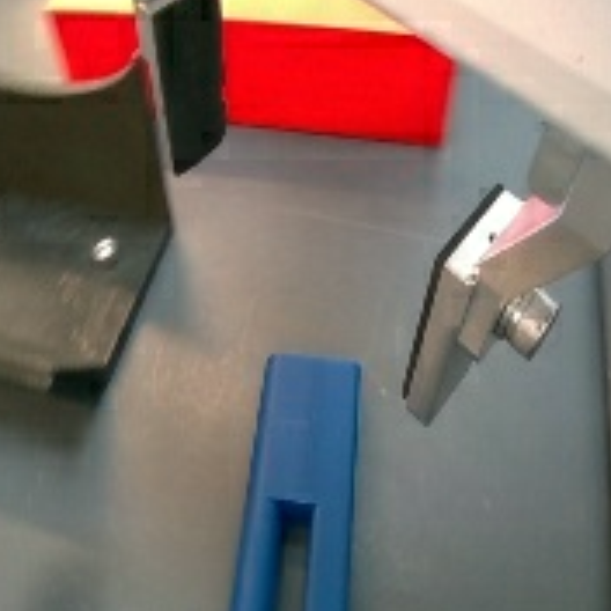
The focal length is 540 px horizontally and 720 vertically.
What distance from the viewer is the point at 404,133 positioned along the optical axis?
0.32 metres

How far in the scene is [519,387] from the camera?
23.3 cm

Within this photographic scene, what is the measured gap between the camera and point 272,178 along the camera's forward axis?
11.98 inches

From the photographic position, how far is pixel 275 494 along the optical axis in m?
0.19

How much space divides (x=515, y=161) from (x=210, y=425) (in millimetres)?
204

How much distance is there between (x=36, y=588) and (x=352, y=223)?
0.19 m

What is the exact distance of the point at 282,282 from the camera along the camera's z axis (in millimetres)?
264

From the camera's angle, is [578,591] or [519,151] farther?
[519,151]

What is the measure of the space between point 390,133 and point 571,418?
154 millimetres

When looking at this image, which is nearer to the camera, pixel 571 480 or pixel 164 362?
pixel 571 480

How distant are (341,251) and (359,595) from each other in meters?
0.13

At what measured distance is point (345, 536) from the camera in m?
0.18

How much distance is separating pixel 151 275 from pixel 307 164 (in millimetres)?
102

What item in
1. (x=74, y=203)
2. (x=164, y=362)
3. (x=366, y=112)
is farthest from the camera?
(x=366, y=112)

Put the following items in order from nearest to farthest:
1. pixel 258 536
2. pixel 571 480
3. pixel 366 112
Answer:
pixel 258 536 < pixel 571 480 < pixel 366 112

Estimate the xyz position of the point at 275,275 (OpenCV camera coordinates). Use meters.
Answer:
(-0.015, -0.011, 0.266)

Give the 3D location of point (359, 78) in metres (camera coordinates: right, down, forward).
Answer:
(0.029, -0.092, 0.301)

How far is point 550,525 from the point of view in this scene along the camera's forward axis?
20.1cm

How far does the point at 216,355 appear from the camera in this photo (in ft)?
0.79

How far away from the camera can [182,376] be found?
0.23m

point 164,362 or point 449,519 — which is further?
point 164,362

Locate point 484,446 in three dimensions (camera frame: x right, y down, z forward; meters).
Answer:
(0.071, 0.042, 0.218)

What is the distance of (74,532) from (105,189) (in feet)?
0.43
